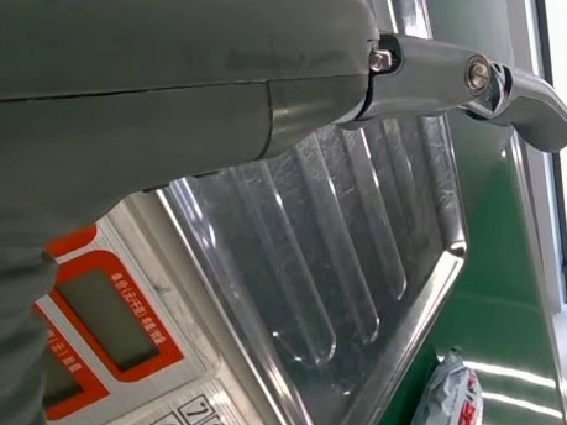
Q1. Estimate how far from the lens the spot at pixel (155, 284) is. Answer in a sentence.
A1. I'd estimate 8.6 inches.

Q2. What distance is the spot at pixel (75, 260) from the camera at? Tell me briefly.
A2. About 8.1 inches.

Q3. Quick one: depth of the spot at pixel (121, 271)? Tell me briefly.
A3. Looks like 8.3 inches.

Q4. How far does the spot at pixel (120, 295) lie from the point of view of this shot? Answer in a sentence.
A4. Its depth is about 8.5 inches.

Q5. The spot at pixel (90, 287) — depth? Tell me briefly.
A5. About 8.3 inches.

